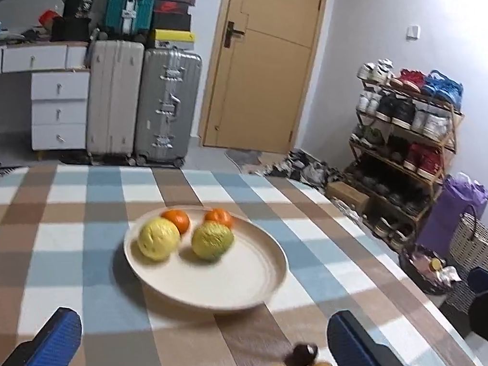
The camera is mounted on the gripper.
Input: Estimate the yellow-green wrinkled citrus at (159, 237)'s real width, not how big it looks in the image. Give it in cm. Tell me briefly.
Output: The yellow-green wrinkled citrus at (159, 237) measures 4.3 centimetres across.
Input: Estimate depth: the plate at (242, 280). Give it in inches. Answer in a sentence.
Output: The distance between the lens and the plate at (242, 280) is 13.8 inches.
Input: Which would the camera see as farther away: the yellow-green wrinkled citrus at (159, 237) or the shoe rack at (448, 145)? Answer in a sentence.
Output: Of the yellow-green wrinkled citrus at (159, 237) and the shoe rack at (448, 145), the one farther from the camera is the shoe rack.
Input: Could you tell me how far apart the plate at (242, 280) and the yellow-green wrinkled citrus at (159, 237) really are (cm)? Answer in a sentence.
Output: The real-world distance between the plate at (242, 280) and the yellow-green wrinkled citrus at (159, 237) is approximately 11.1 centimetres.
